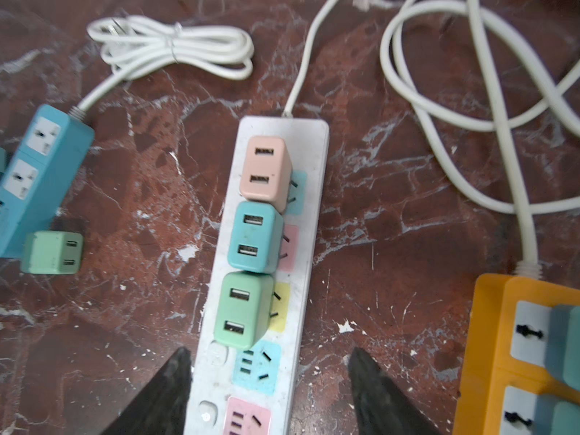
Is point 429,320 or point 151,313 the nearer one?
point 429,320

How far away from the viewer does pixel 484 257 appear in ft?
0.674

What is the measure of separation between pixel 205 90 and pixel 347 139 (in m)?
0.160

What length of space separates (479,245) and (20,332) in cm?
45.6

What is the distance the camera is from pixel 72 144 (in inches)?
9.86

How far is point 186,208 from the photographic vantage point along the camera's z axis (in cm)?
24.2

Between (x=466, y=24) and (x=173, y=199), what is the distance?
313 mm

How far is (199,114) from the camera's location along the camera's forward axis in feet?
0.843

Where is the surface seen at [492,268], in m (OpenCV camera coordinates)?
(0.153, 0.036, 0.204)

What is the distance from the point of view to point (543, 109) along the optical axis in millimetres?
212

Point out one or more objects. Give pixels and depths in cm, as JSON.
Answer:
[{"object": "orange power strip", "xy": [493, 339], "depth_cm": 17.2}, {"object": "white power strip", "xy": [316, 158], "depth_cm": 20.1}]

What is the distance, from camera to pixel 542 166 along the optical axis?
0.211 metres

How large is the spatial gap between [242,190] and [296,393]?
16.3cm

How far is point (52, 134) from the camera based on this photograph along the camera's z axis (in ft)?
0.789

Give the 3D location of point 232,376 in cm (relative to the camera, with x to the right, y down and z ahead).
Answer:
(-4.5, 11.3, 18.3)

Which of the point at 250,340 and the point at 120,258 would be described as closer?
the point at 250,340

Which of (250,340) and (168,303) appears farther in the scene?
(168,303)

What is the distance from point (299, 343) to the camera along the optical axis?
0.183 meters
